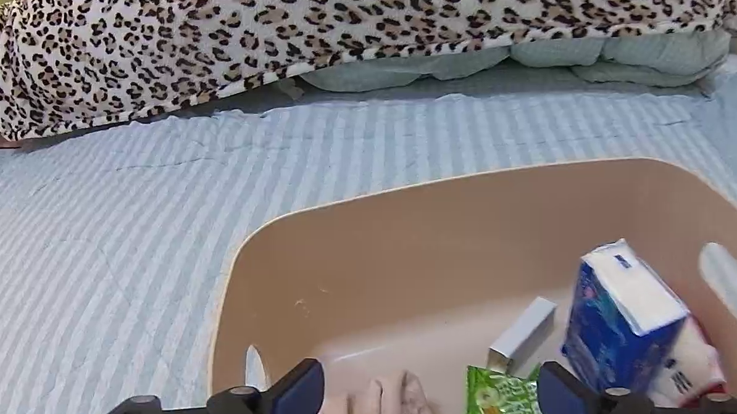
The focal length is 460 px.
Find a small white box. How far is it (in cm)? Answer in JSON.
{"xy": [523, 334], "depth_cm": 28.6}
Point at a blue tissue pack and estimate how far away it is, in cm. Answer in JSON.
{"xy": [620, 318], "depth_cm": 22.1}
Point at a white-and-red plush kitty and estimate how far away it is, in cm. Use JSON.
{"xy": [694, 361], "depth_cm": 24.6}
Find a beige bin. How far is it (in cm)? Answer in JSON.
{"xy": [432, 226], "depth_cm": 27.8}
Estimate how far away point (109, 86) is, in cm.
51.9
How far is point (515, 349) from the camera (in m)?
0.278
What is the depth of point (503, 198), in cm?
27.9
